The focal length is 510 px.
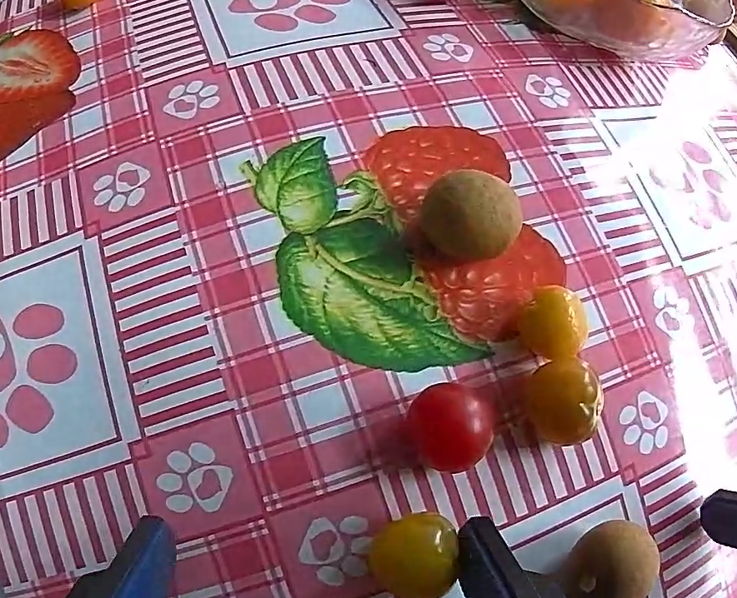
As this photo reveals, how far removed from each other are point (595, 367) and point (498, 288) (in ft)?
0.124

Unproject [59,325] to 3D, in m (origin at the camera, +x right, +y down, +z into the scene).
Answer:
(-0.089, 0.005, 0.130)

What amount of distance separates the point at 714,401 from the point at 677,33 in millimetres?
140

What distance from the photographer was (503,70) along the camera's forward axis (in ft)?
0.601

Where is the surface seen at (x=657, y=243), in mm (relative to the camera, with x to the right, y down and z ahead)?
(102, -23, 162)

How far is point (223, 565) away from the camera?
0.112 m

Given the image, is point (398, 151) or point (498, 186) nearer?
point (498, 186)

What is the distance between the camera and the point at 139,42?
17.4 centimetres

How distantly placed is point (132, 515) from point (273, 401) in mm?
48

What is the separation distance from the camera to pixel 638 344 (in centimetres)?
14.7

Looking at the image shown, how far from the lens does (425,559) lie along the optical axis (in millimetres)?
102

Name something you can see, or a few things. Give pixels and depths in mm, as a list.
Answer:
- counter (477, 70): 181 mm
- small yellow cherry tomato (413, 557): 103 mm

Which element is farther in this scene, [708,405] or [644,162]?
[644,162]

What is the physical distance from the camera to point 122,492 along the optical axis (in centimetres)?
11.5

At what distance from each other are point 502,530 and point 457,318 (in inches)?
2.31

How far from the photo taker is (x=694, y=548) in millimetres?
125

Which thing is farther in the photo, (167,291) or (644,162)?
(644,162)

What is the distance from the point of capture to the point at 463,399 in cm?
11.7
